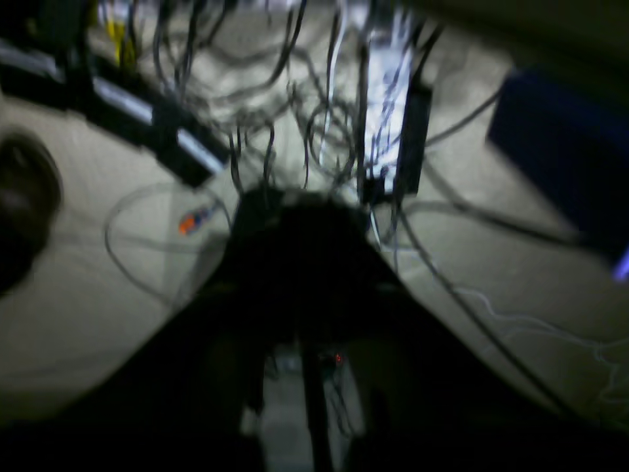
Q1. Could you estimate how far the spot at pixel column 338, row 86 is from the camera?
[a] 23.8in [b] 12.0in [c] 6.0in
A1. [a] 23.8in

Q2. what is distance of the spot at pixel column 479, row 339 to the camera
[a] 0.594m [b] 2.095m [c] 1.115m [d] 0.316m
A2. [c] 1.115m

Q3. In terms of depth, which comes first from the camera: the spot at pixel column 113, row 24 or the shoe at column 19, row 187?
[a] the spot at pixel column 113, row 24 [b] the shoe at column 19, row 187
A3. [a] the spot at pixel column 113, row 24

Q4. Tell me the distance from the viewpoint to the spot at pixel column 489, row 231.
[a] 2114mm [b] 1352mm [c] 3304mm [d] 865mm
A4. [d] 865mm

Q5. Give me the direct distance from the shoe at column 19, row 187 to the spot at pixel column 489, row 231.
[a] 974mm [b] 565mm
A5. [a] 974mm

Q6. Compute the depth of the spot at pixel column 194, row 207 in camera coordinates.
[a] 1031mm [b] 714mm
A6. [b] 714mm

